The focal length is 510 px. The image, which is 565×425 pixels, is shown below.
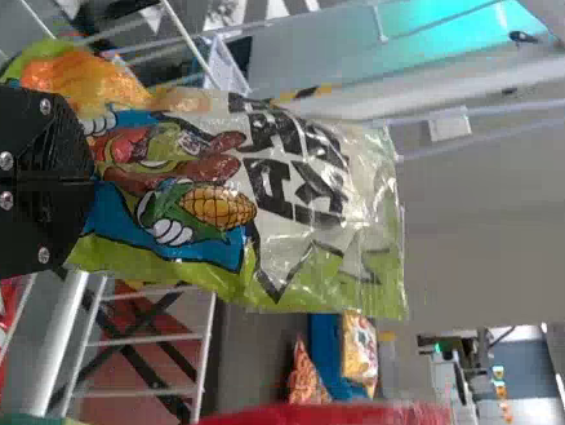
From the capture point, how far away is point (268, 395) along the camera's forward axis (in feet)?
3.14

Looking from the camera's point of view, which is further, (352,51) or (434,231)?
(352,51)

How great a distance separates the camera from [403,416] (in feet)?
0.59

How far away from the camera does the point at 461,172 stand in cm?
146.0

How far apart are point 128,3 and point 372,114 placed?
1.85 metres

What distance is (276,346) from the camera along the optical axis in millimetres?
1033

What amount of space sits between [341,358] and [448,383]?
573.0cm

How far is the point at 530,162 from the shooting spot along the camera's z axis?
138.6 cm

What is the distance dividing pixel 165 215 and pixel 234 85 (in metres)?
1.70

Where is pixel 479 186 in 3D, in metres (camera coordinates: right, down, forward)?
(0.544, -0.073, 1.425)

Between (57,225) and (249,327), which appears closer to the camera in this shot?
(57,225)

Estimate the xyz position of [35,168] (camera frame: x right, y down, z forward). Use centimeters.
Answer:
(-6.8, -1.2, 13.6)

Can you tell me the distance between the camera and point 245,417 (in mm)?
182

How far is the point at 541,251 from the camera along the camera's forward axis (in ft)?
4.82

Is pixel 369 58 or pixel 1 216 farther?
pixel 369 58

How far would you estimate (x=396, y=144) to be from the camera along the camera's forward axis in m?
1.59

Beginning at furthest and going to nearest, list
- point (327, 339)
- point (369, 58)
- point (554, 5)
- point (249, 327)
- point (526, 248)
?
point (369, 58), point (526, 248), point (327, 339), point (249, 327), point (554, 5)

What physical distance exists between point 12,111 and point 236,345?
80.3 centimetres

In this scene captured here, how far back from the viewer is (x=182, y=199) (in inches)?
6.11

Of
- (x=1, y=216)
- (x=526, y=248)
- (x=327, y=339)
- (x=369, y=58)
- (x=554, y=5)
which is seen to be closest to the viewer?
(x=1, y=216)

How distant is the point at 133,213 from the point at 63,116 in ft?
0.12

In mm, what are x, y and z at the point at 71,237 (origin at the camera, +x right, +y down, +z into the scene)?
(-63, 7, 151)

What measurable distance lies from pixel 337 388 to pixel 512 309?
0.78m
